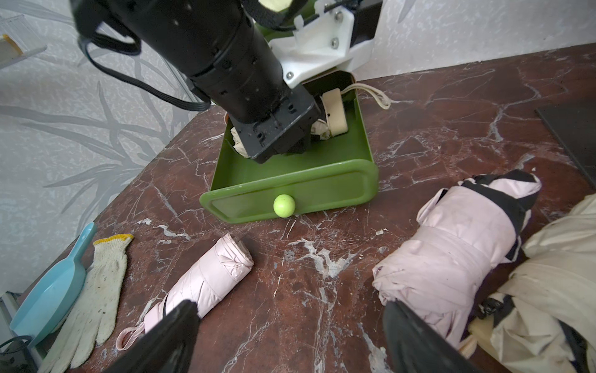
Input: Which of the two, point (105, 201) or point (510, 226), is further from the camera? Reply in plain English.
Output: In terms of distance to the camera, between point (105, 201) and point (510, 226) the larger belongs to point (105, 201).
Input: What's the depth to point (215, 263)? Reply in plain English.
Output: The camera sees point (215, 263) at a depth of 10.8 in.
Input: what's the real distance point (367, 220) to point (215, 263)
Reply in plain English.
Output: The distance of point (367, 220) from point (215, 263) is about 8.3 in.
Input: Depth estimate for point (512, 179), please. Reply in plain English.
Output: The distance from the camera to point (512, 179) is 8.2 in.
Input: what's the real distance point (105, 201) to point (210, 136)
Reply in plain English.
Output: Measured in 3D, the distance from point (105, 201) to point (210, 136) is 14.6 in.
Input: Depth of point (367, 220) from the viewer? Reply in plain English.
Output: The range from the camera to point (367, 220) is 11.6 in.
